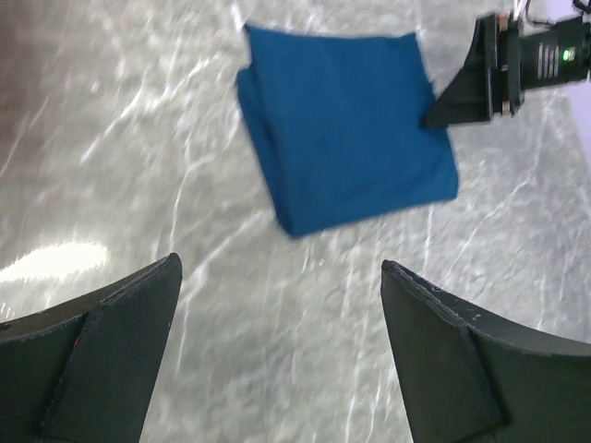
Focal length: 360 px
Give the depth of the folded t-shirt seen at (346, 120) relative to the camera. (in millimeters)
The depth is 404 millimeters.

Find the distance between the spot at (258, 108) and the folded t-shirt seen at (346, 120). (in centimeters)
10.6 centimeters or so.

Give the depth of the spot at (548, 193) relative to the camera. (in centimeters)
57.4 centimeters from the camera.

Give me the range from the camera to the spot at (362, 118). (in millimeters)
Depth: 414 millimeters.

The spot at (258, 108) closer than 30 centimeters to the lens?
No

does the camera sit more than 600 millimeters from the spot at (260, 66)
No

